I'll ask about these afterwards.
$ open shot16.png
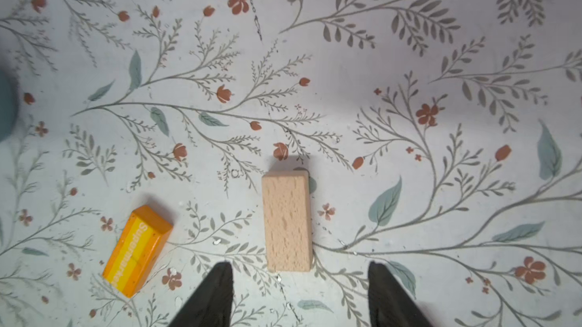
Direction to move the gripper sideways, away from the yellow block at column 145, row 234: right.
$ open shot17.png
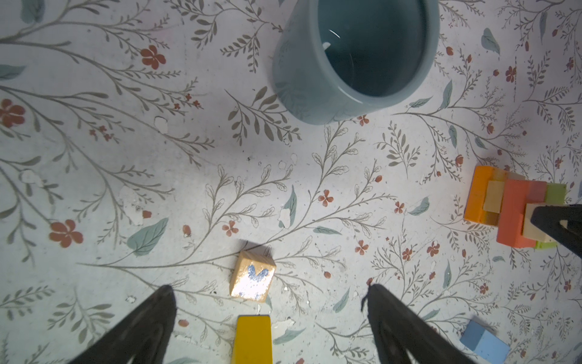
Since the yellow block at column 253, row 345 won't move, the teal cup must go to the left in the image to meet it.
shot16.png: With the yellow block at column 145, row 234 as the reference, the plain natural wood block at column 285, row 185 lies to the right in the picture.
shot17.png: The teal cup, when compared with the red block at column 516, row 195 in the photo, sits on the left.
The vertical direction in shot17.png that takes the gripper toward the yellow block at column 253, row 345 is down.
